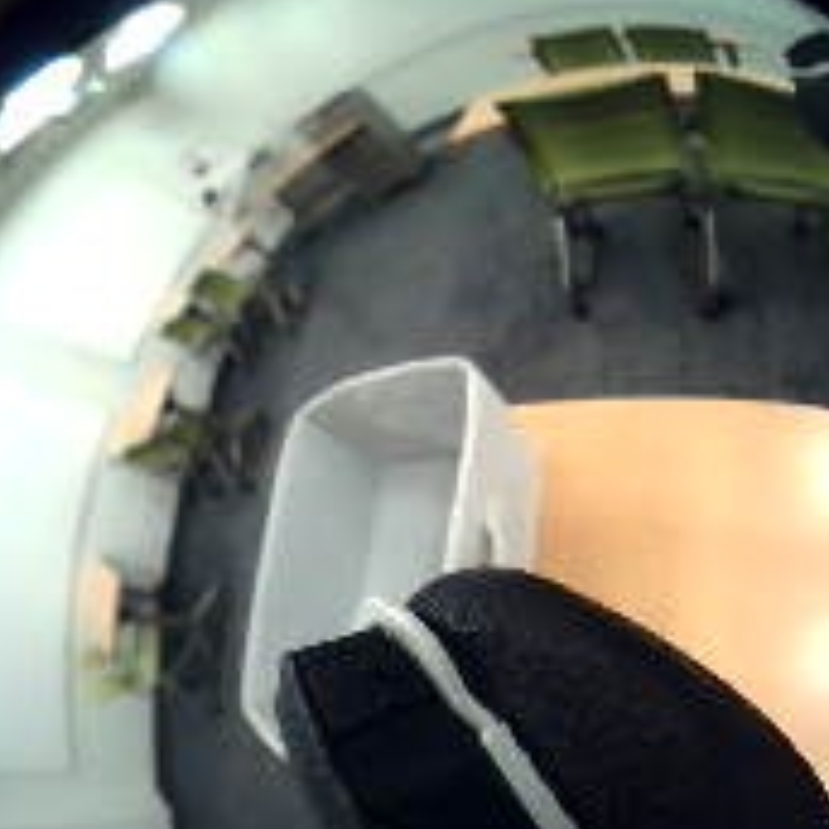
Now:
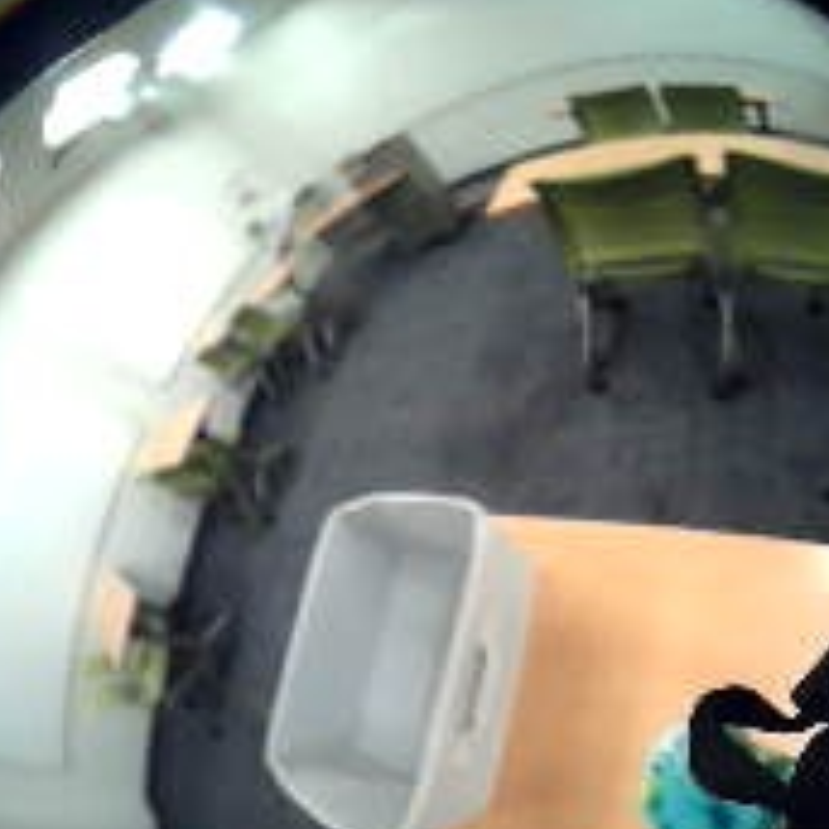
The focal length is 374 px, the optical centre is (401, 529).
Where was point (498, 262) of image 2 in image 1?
[466, 202]
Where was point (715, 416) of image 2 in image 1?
[704, 337]
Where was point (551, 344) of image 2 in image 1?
[528, 275]
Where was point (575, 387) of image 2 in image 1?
[557, 313]
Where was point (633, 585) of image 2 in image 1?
[650, 464]
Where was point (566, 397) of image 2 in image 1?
[547, 323]
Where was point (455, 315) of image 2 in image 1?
[424, 258]
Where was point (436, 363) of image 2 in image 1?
[407, 307]
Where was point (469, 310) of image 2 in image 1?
[438, 251]
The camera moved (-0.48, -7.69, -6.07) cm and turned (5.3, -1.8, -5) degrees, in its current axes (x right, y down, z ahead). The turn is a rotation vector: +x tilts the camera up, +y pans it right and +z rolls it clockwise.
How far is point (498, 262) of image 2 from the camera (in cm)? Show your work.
Same point in image 1: (466, 202)
Lens distortion: too large to triangulate
Depth by eye ≈ 194.9 cm
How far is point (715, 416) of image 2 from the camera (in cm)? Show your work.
Same point in image 1: (704, 337)
Lens distortion: too large to triangulate
Depth by eye ≈ 98.8 cm
